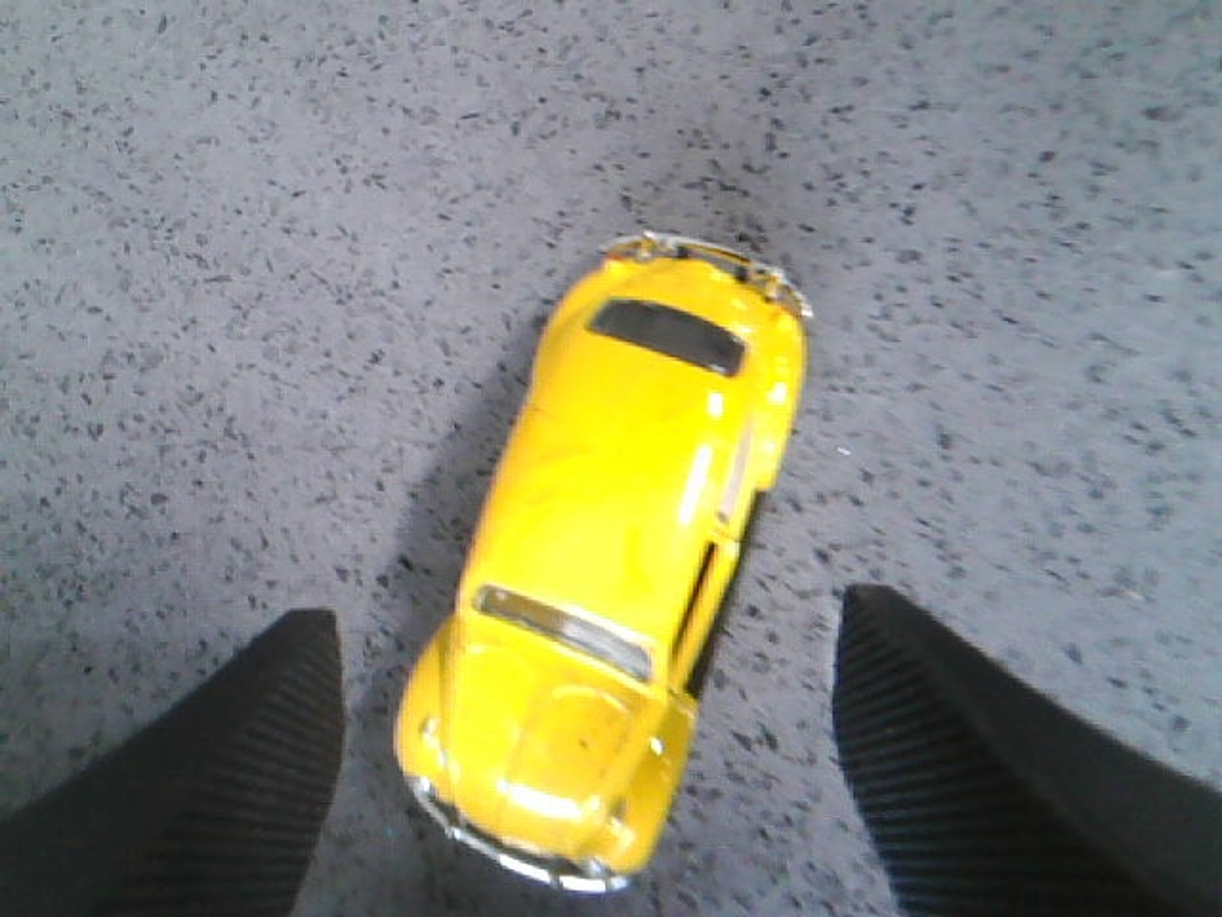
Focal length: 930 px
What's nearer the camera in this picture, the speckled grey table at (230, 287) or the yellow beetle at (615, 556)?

The yellow beetle.

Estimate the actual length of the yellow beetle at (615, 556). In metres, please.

0.120 metres.

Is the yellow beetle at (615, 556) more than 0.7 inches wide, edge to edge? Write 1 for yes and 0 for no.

1

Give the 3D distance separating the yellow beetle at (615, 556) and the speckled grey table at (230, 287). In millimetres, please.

116 millimetres.

